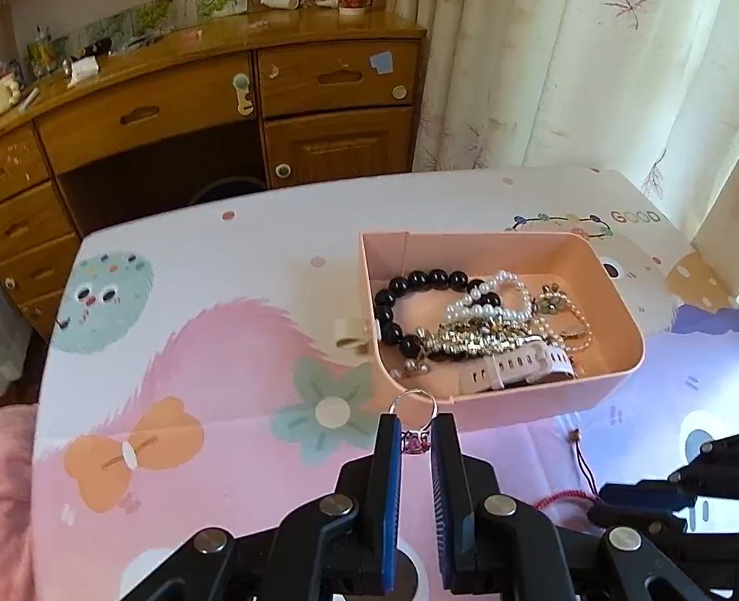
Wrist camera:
Depth check: which is nearer the camera, the spot at pixel column 243, row 66 or the spot at pixel column 238, row 313? Return JSON.
=> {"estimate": "spot at pixel column 238, row 313"}
Out of the spot at pixel column 141, row 64 and the spot at pixel column 670, row 385, which is closer in? Return JSON.
=> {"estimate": "spot at pixel column 670, row 385"}
How far does the spot at pixel column 104, row 193 lie from the point of view of this shot, in centimetres? A rough figure will do. Return JSON.
=> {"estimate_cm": 76}
Is the spot at pixel column 663, row 328 nearer the camera than the spot at pixel column 320, row 430, or is it the reverse? Return JSON.
=> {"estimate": "spot at pixel column 320, row 430"}
